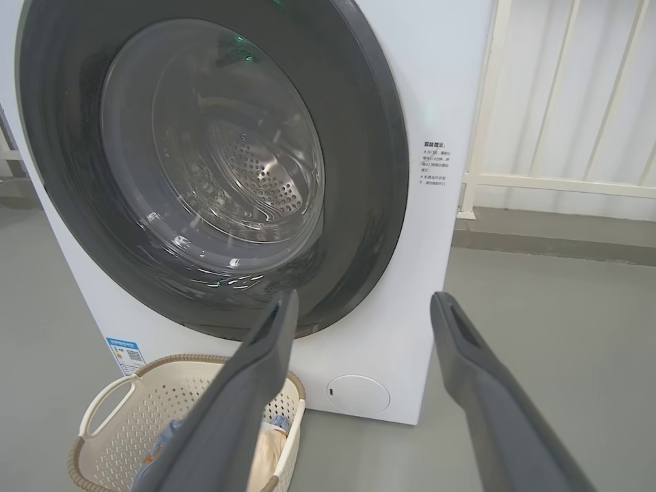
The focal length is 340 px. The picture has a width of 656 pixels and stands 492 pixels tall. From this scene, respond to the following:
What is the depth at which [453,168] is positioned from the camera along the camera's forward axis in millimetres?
349

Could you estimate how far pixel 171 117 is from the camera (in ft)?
1.46

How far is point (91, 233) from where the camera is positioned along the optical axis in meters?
0.47

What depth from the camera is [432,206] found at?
0.38 m

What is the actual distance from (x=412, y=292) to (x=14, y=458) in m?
0.69

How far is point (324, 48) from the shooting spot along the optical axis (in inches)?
11.63

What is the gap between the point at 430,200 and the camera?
37.1 centimetres

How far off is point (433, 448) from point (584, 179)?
100.4 centimetres

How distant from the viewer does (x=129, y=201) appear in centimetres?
47.3

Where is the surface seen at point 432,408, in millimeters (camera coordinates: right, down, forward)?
(191, 298, 610)

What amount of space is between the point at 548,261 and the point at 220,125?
43.23 inches

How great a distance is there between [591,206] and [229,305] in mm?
1304

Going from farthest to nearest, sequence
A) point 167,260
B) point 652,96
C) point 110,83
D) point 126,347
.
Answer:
1. point 652,96
2. point 126,347
3. point 167,260
4. point 110,83

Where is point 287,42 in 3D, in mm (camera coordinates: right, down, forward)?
(-37, -186, 311)

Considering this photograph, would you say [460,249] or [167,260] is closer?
[167,260]

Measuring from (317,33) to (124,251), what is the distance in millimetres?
380

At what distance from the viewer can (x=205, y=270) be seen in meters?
0.48

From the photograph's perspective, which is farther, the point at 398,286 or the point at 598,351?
the point at 598,351

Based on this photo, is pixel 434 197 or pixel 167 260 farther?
pixel 167 260

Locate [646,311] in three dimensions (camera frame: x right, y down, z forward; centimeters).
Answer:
(84.6, 17.7, 82.7)

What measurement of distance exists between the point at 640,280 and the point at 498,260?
1.380 feet

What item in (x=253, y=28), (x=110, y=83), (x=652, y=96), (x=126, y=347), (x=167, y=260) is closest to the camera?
(x=253, y=28)

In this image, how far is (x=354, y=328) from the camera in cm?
48.5
